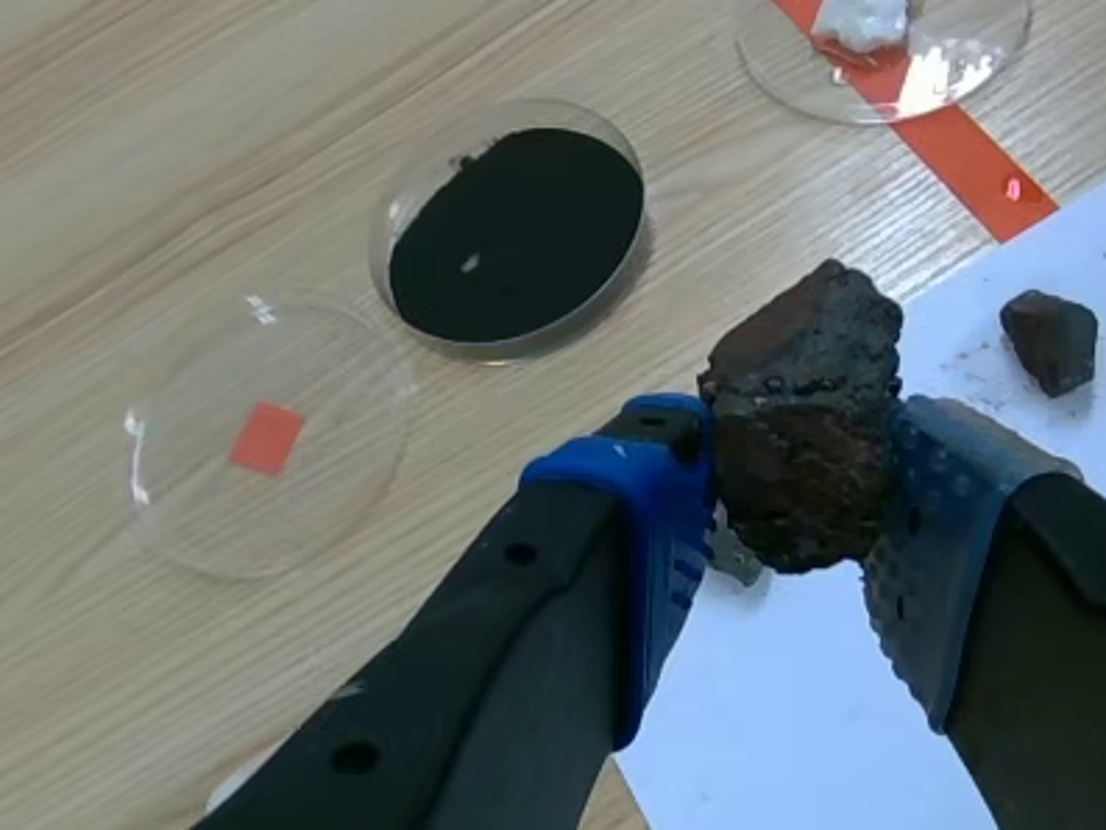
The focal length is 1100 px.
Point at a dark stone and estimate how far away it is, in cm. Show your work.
Location: (803, 382)
Edges: (718, 413), (888, 421)
Size in pixels = √((888 − 718)² + (421 − 413)²) = 170 px
Physical size ≈ 1.8 cm
Distance = focal length × physical size / size in pixels = 1100 × 1.8 / 170 = 11.6 cm
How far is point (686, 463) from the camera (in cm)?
12.2
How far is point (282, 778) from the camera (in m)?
0.078
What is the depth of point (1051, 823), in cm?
10.5
